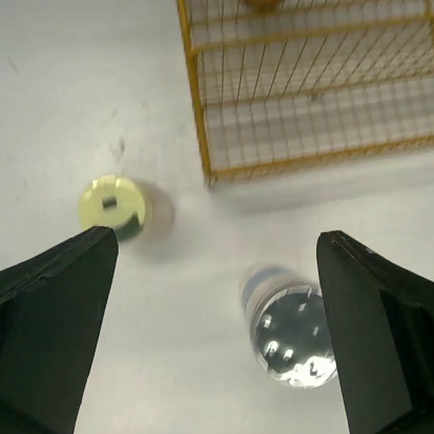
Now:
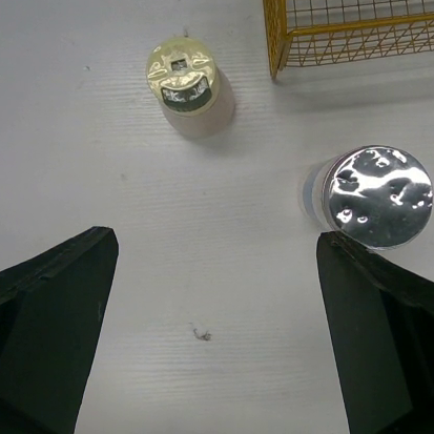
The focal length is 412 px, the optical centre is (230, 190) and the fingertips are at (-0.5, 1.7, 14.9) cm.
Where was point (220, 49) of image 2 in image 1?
[156, 158]
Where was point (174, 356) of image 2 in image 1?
out of view
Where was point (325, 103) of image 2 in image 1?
[258, 206]
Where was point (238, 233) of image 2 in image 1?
[182, 339]
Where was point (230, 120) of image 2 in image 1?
[169, 227]
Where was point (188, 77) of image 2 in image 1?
[119, 216]
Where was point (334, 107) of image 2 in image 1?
[267, 212]
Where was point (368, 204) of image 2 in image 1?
[292, 336]
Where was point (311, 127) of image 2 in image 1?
[247, 229]
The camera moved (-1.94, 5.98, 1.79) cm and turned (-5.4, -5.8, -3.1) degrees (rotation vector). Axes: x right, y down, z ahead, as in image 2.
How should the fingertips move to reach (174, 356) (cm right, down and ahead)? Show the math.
Same point in image 1: out of view, so can't triangulate
Depth ≈ 37.3 cm
Right of the camera ≈ -5.0 cm
Down from the camera ≈ 15.2 cm
Offset = (right, down, depth) - fingertips = (-5.0, 15.2, 37.3) - (-0.5, 1.7, 14.9) = (-4.5, 13.5, 22.4) cm
Between the fingers? no
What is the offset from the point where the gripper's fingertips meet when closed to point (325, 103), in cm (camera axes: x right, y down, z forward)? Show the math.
Same point in image 1: (258, 206)
Lens distortion: small
Without the rotation = (258, 206) rotated by (5.4, 5.8, 3.1) degrees = (301, 170)
Shift in y = 170 - 103 = 67 px
Pixels from centre = 170 - 190 = -20 px
Depth = (focal length · move down - pixels from centre · move ahead) / shift = (412 · 5.98 - (-20) · 1.79) / 67 = (2463.76 - (-35.8)) / 67 = 2499.56 / 67 = 37.3 cm
Right of the camera = (x - centre x) · depth / focal length = (325 - 230) · 37.3 / 412 = 8.6 cm
Down from the camera = (y - centre y) · depth / focal length = (103 - 190) · 37.3 / 412 = -7.9 cm
Offset = (right, down, depth) - fingertips = (8.6, -7.9, 37.3) - (-0.5, 1.7, 14.9) = (9.1, -9.6, 22.4) cm
Between the fingers? no
